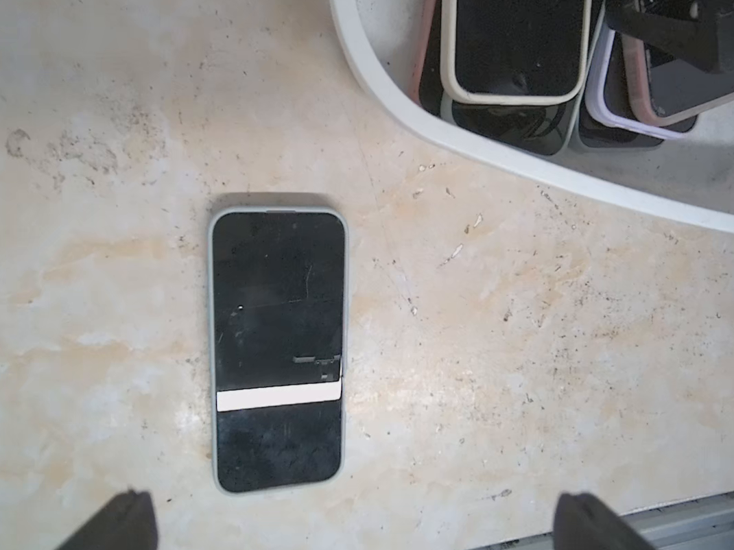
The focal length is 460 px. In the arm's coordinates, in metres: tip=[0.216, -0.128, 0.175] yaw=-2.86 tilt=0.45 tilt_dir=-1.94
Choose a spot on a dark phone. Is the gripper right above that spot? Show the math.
Dark phone: pixel (276, 251)
Where the gripper would land: (256, 309)
Gap right in the picture ≈ 0.011 m
Gap up in the picture ≈ 0.029 m
Picture right, in the arm's axes = (cos(yaw), sin(yaw)) = (cos(-2.86), sin(-2.86)) = (-0.961, -0.278)
Picture up, in the arm's axes = (-sin(yaw), cos(yaw)) = (0.278, -0.961)
Move = gap right × picture right + gap up × picture up = 0.011 × (-0.961, -0.278) + 0.029 × (0.278, -0.961) = (-0.003, -0.031) m
Target = tip + move = (0.216, -0.128) + (-0.003, -0.031) = (0.213, -0.159) m
Distance to move = √((-0.003)² + (-0.031)²) = 0.031 m
Lined up (within 0.02 m)? 0.031 ≥ 0.02, so no
